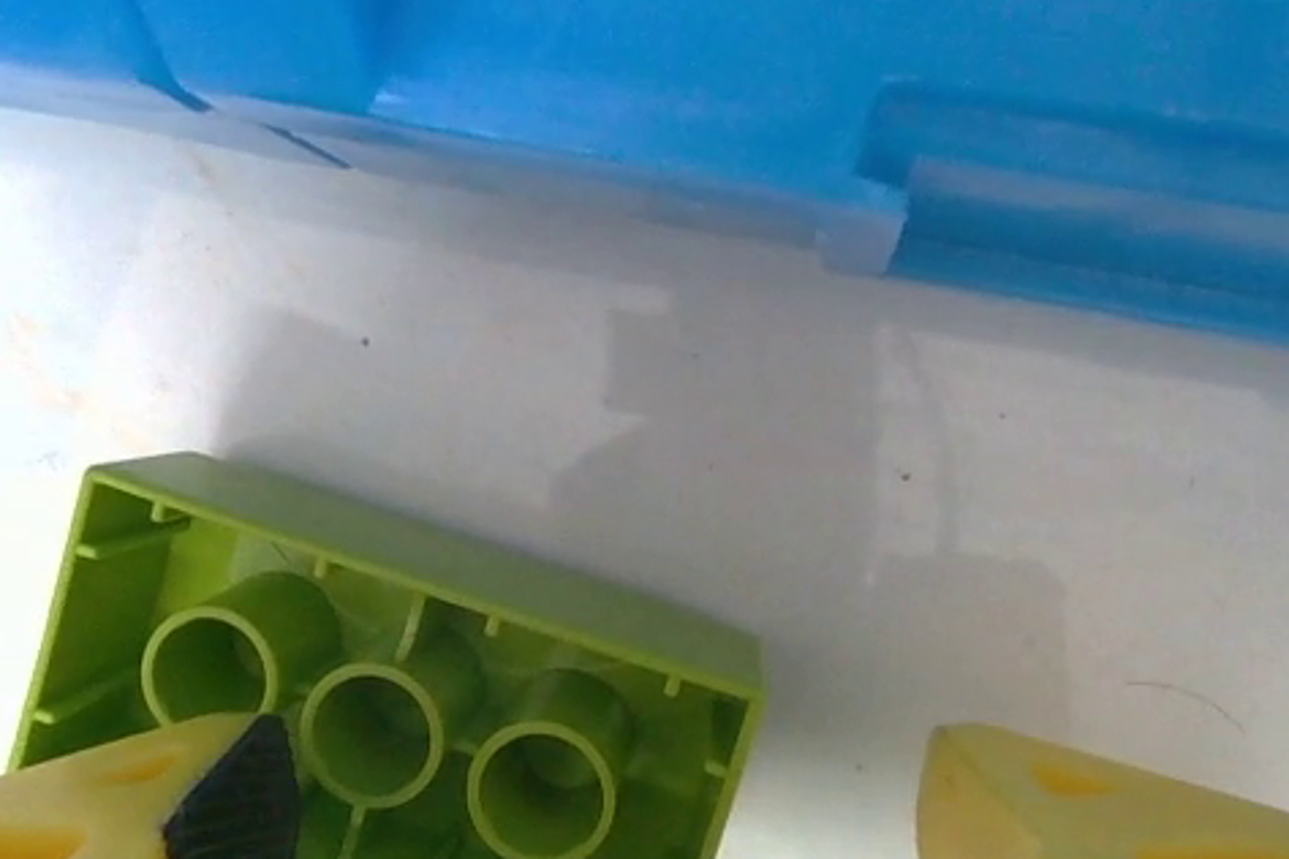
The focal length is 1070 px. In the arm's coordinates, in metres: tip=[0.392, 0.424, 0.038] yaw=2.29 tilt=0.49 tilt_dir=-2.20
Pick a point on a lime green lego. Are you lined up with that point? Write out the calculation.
Lime green lego: at (523, 729)
Where the gripper would land: (607, 756)
Gap right in the image ≈ -0.007 m
Gap up in the image ≈ 0.003 m
Image right, in the arm's axes = (cos(yaw), sin(yaw)) = (cos(2.29), sin(2.29)) = (-0.659, 0.752)
Image up, in the arm's axes = (-sin(yaw), cos(yaw)) = (-0.752, -0.659)
Move = gap right × image right + gap up × image up = -0.007 × (-0.659, 0.752) + 0.003 × (-0.752, -0.659) = (0.002, -0.007) m
Target = tip + move = (0.392, 0.424) + (0.002, -0.007) = (0.394, 0.417) m
Distance to move = √(0.002² + (-0.007)²) = 0.007 m
Lined up (within 0.02 m)? 0.007 < 0.02, so yes
